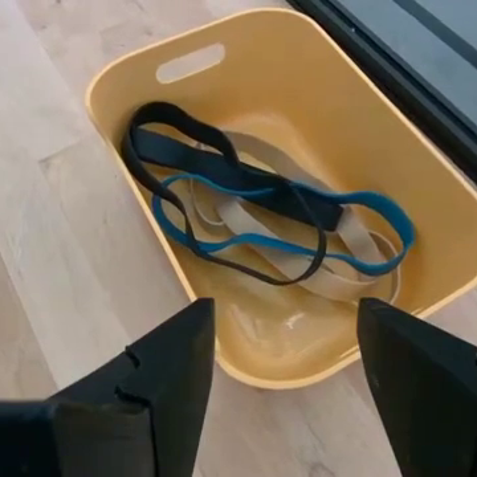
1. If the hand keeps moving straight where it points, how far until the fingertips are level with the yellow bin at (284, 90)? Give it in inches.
The gripper's remaining advance to be level with the yellow bin at (284, 90) is 8.6in.
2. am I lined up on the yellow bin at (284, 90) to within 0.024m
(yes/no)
no
